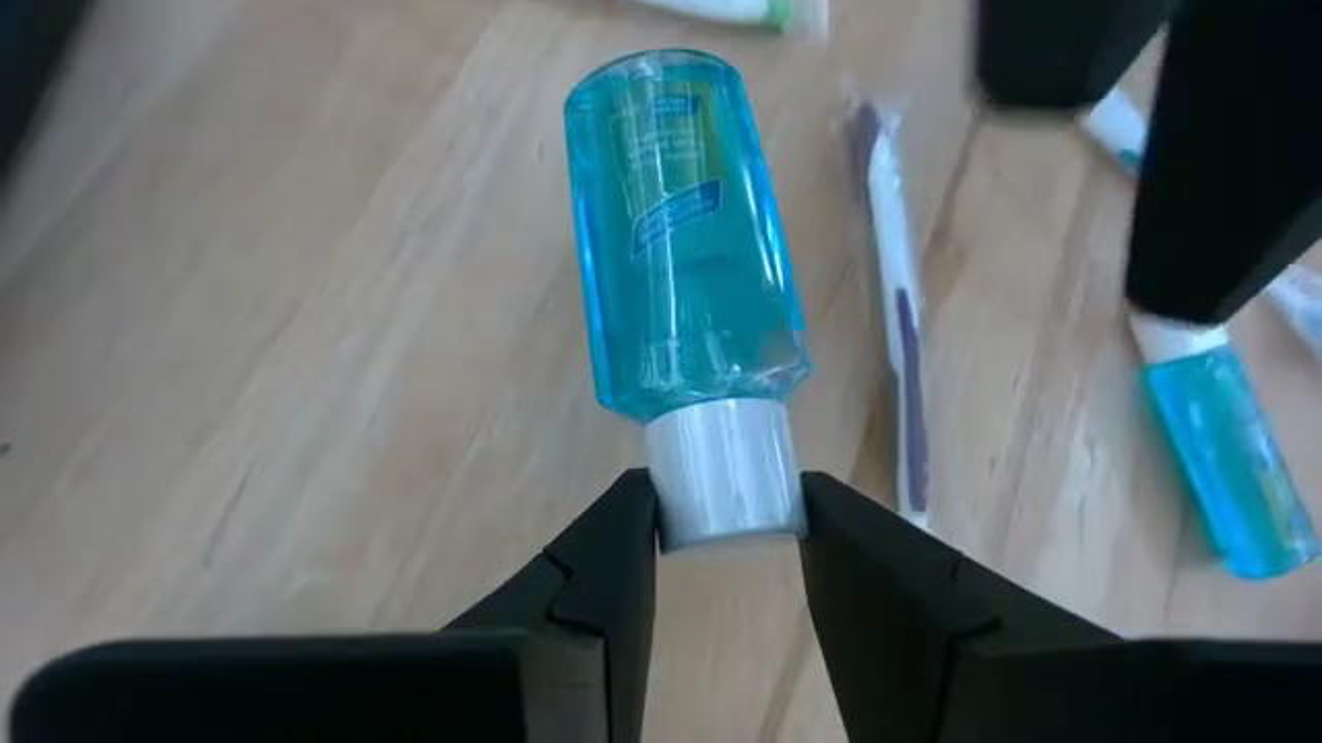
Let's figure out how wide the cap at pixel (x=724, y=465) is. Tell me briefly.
Close to 0.021 metres.
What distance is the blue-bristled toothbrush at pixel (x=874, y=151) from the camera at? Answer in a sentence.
I'd say 0.195 metres.
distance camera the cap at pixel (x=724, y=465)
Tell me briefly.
About 0.094 metres.
